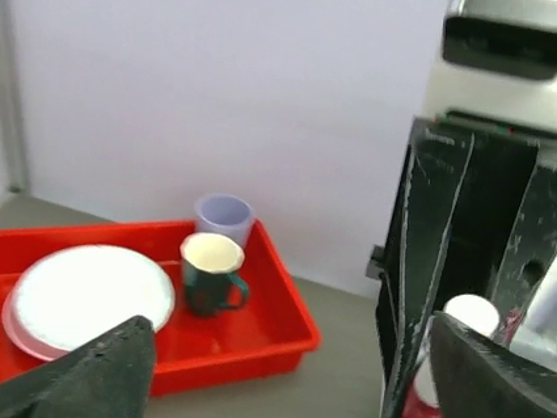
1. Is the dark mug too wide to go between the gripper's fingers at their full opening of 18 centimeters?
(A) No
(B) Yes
A
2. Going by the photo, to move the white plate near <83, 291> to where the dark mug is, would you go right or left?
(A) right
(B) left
A
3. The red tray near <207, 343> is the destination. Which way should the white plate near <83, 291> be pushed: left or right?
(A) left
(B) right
B
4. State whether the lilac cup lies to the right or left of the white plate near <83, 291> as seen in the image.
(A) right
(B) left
A
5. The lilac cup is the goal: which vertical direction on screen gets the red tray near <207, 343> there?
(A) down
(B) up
B
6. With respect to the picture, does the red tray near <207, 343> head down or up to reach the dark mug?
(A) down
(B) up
B
